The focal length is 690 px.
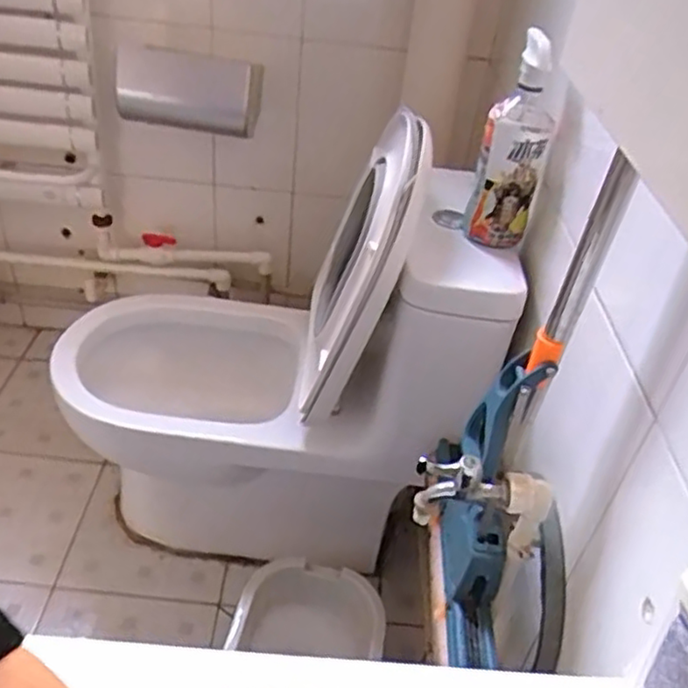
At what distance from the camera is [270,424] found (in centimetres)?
107.6

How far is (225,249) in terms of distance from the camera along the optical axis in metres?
1.687

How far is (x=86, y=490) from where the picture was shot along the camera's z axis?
148.1cm

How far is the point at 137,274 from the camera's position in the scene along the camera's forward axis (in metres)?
1.737

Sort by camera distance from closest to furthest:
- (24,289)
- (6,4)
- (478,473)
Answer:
(478,473), (6,4), (24,289)

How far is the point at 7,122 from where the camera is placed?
1.440 meters

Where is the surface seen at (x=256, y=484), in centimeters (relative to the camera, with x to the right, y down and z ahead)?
(-14.7, 23.5, 115.3)

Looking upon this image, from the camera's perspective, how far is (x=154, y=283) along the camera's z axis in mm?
1735

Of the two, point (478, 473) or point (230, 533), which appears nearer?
point (478, 473)

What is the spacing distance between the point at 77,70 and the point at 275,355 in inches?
26.81

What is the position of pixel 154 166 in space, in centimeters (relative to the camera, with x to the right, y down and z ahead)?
(-43.9, -41.1, 159.8)

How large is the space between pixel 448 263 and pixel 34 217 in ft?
3.601

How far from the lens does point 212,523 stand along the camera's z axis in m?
1.343

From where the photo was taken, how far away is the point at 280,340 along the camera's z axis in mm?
1352

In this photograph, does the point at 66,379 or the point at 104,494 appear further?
the point at 104,494

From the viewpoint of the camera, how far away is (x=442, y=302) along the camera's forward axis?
0.913 m

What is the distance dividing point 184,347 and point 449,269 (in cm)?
61.8

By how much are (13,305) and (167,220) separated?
500mm

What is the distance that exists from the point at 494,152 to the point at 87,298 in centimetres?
117.3

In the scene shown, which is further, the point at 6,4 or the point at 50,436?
the point at 50,436

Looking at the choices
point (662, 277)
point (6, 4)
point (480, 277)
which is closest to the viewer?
point (662, 277)

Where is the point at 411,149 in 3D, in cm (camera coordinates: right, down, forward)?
(9.0, -25.7, 91.1)

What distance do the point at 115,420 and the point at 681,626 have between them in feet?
2.920
